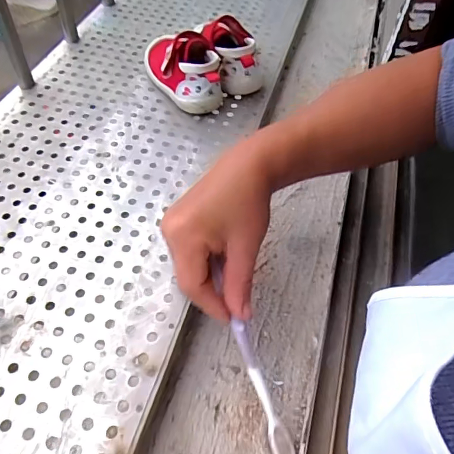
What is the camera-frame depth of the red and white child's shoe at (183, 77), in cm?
54.7
